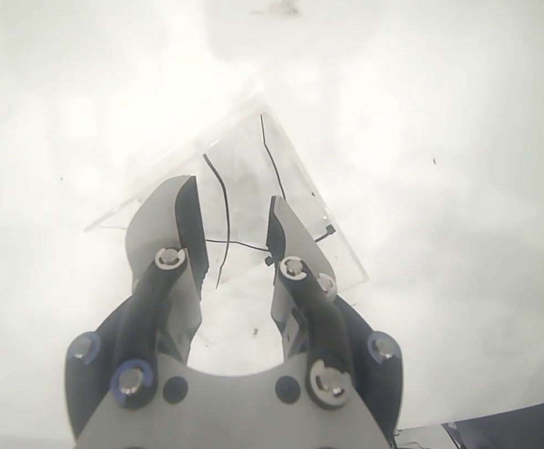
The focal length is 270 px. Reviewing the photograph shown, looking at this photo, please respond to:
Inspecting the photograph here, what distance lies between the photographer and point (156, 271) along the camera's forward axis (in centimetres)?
7.5

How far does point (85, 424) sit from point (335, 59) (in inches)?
5.98

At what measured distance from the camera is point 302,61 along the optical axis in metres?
0.117

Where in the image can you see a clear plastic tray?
(337, 250)

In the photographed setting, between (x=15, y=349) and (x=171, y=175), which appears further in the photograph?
(x=15, y=349)

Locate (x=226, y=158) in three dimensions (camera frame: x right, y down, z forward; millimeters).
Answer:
(-24, -35, 138)

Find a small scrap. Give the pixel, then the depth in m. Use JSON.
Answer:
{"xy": [284, 7], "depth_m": 0.105}

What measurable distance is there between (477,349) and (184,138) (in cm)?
29.2

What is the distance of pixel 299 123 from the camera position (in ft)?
0.432

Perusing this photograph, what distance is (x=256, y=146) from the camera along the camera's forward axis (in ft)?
0.446

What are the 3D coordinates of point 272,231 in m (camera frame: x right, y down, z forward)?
(0.000, 0.003, 0.120)

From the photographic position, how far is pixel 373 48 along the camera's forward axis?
0.383 ft

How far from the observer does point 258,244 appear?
0.169 m

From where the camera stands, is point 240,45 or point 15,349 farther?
point 15,349

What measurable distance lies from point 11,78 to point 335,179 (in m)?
0.175

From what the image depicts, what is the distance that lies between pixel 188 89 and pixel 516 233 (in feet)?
0.712

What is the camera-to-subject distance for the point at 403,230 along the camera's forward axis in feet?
0.564

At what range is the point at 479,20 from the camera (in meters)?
0.114

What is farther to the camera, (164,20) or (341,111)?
(341,111)
